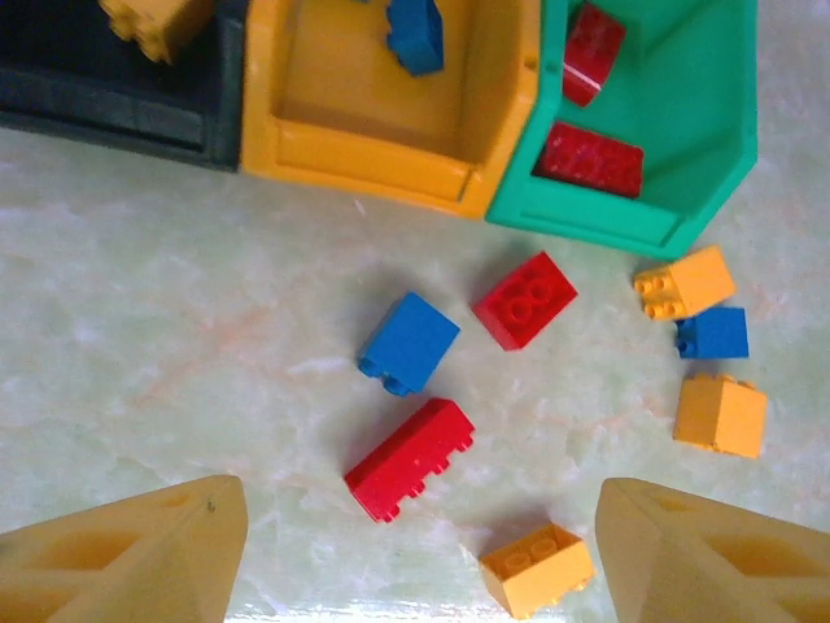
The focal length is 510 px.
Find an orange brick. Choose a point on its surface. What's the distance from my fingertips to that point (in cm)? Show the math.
Where the fingertips would meet: pixel (420, 470), depth ≈ 9.5 cm
Orange brick: pixel (536, 567), depth ≈ 24.7 cm
Ahead = object depth - fingertip depth = 24.7 - 9.5 = 15.2 cm
Right of the fingertips ≈ 5.8 cm
Down from the fingertips ≈ 9.5 cm
Distance = √(ahead² + right² + down²) = √(15.2² + 5.8² + 9.5²) = 18.8 cm
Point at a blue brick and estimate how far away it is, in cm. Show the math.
Pixel: (410, 342)
Edge pixels: (379, 325), (435, 367)
Size in the image = √((435 - 379)² + (367 - 325)²) = 70 px
Real size ≈ 3.4 cm
Depth = focal length · real size / size in the image = 510 · 3.4 / 70 = 24.8 cm
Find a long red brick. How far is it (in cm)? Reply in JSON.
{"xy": [410, 458], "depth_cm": 23.7}
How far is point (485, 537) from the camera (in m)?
0.274
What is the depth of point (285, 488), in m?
0.251
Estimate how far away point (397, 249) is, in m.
0.280
